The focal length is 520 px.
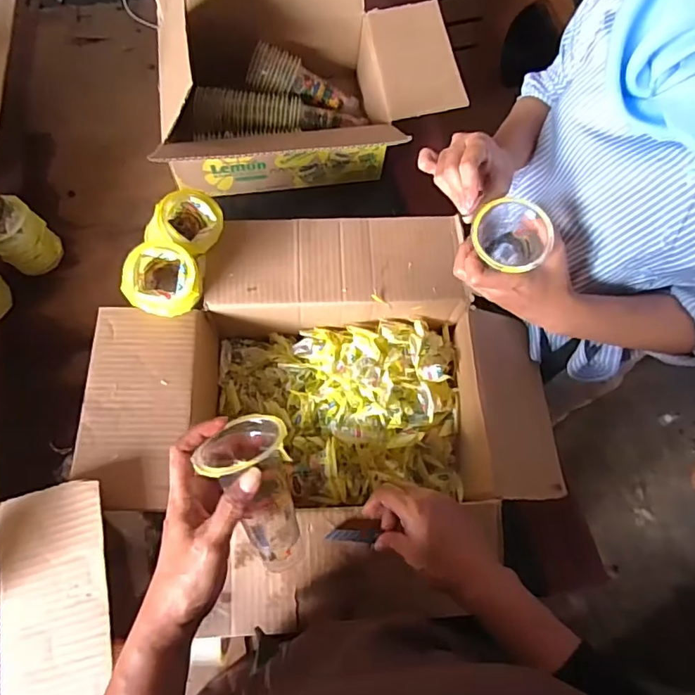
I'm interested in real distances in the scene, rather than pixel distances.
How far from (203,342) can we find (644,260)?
48.4cm

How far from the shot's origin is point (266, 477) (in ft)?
1.44

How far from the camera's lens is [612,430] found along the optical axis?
56.41 inches

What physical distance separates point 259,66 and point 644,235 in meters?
0.63

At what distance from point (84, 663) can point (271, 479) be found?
251mm

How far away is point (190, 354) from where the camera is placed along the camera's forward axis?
1.973 feet

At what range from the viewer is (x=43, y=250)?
0.74 meters

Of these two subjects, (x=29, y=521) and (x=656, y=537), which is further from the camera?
(x=656, y=537)

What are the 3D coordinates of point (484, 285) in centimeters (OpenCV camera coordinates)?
(12.4, -5.8, 47.4)

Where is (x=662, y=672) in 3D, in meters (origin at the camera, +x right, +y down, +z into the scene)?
(0.711, 0.733, 1.236)

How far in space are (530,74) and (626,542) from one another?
3.949 ft

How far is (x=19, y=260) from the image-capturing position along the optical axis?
729mm

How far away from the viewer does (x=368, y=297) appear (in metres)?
0.64

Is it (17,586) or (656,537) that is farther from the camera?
(656,537)

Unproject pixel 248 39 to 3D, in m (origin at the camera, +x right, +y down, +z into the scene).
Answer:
(-0.165, -0.512, 0.826)

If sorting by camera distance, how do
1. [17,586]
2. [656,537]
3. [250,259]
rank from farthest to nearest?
1. [656,537]
2. [250,259]
3. [17,586]

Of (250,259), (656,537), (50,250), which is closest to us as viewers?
(250,259)

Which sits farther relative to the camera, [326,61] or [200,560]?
[326,61]

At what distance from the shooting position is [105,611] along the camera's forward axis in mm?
486

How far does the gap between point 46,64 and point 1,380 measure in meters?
0.59

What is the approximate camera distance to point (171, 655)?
0.37 metres

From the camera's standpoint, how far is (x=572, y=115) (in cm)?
52.6

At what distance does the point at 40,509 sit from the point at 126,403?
0.13m
